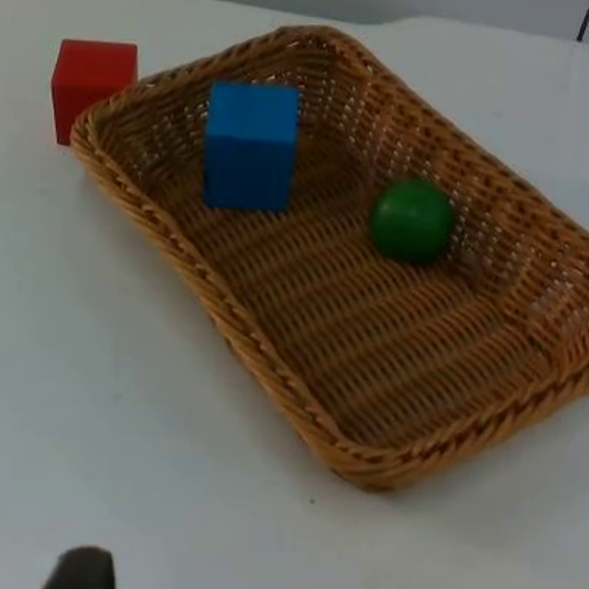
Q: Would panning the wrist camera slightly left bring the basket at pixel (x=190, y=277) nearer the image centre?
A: yes
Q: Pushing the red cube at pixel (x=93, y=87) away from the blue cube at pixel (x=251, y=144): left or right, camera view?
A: left
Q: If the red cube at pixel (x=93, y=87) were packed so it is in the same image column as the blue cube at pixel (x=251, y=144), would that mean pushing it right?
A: yes
